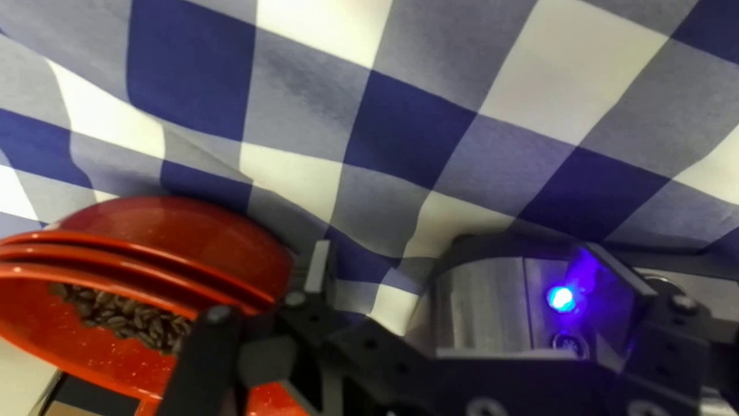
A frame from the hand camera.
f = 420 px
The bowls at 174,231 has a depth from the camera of 17 cm.
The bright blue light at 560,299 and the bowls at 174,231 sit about 15 cm from each other.
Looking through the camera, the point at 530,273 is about 16 cm away.
